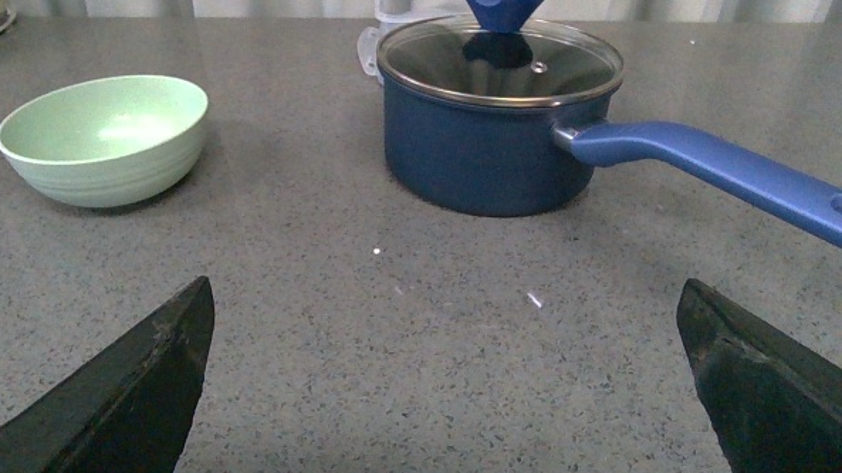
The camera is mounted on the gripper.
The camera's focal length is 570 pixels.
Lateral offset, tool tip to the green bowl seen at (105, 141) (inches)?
9 inches left
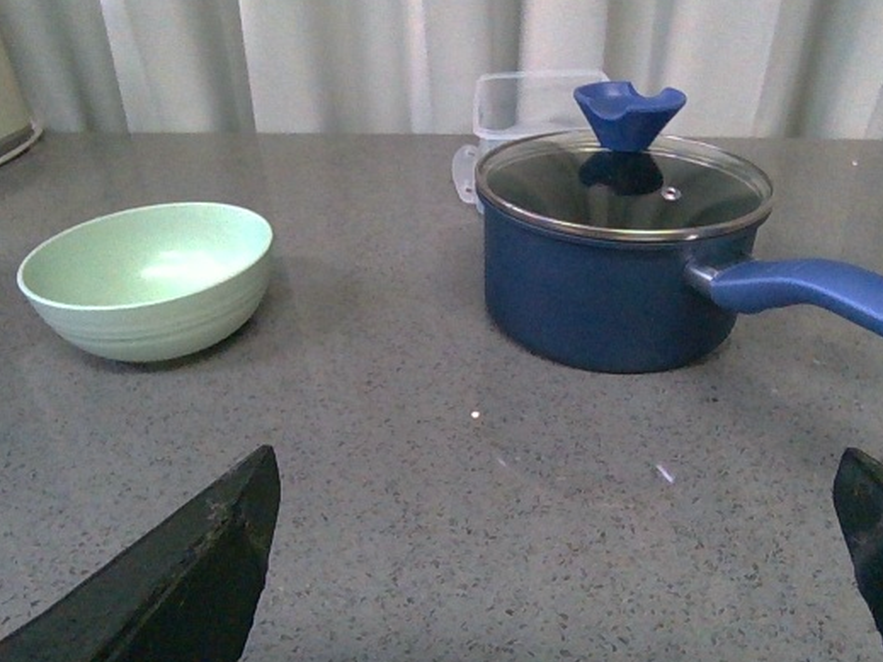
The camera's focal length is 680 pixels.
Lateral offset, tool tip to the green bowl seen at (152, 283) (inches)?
9 inches left
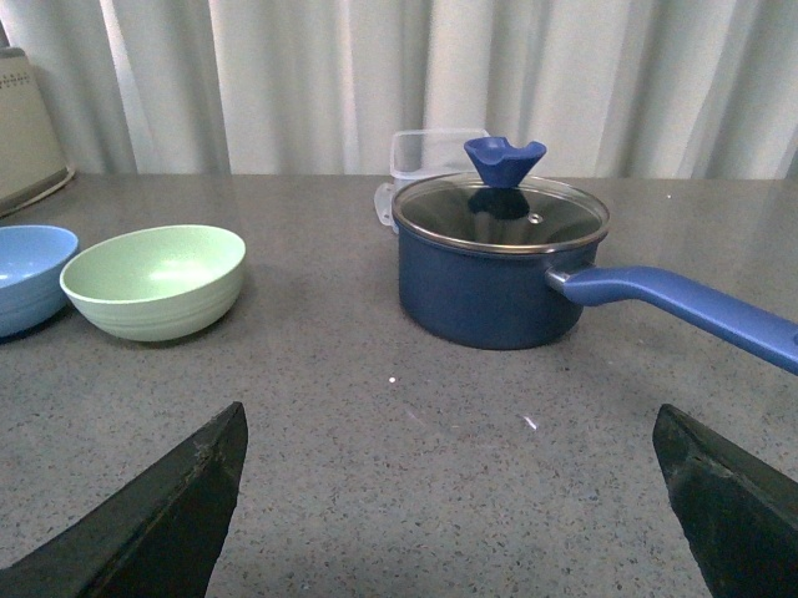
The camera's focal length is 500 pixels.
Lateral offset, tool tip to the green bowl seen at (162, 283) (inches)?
9 inches left
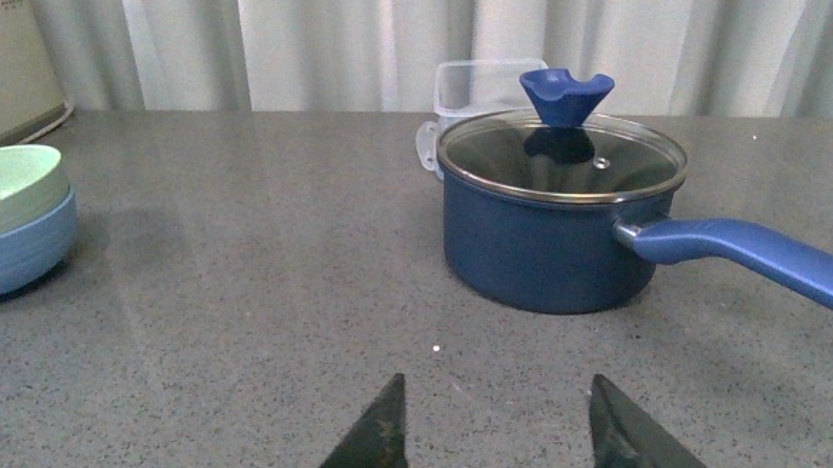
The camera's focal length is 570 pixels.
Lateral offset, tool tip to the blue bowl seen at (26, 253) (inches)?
11 inches left
